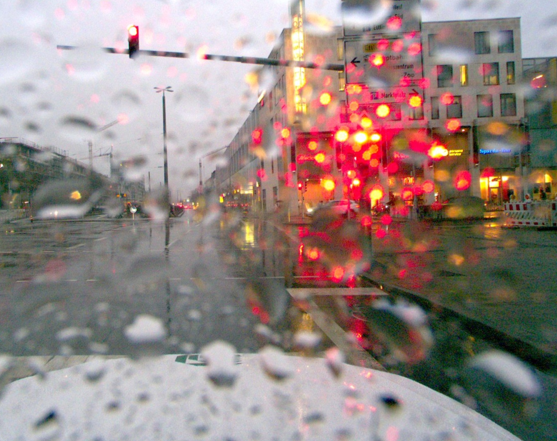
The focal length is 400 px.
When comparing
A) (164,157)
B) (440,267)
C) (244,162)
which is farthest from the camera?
(244,162)

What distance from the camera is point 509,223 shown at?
19449mm

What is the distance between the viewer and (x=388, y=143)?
47.7 meters

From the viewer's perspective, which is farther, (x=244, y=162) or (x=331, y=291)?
(x=244, y=162)

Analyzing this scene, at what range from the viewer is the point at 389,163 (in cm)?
4763

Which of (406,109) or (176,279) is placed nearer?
(176,279)

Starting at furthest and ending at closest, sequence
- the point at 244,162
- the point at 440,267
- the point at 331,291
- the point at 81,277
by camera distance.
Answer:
the point at 244,162 → the point at 440,267 → the point at 81,277 → the point at 331,291

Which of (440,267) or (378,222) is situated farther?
(378,222)

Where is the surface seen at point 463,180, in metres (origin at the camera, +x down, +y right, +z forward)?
(-4.82, 21.23, 52.64)

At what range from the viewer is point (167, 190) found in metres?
44.3

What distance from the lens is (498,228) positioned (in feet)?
62.6

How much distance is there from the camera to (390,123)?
47585mm

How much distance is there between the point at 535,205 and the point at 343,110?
10659mm

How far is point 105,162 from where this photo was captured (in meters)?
36.2

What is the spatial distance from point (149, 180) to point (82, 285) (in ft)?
108

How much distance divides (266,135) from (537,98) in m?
32.2

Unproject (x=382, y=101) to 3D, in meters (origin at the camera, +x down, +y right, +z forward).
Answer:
(-3.11, 2.63, 11.15)

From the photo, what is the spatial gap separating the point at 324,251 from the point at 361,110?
4.10 m

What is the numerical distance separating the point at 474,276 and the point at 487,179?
53.4 metres

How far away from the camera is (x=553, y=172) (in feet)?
63.9

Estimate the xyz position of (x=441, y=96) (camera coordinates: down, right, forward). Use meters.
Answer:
(-3.14, 4.03, 11.10)

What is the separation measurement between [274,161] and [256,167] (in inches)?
169

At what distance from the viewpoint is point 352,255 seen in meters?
11.5
